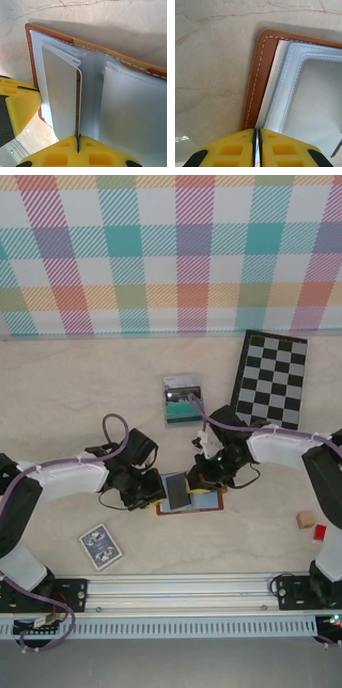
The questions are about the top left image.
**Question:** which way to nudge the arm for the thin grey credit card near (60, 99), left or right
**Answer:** Left.

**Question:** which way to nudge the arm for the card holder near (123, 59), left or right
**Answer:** Right.

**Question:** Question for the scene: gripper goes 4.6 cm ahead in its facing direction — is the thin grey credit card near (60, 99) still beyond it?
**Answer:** No.

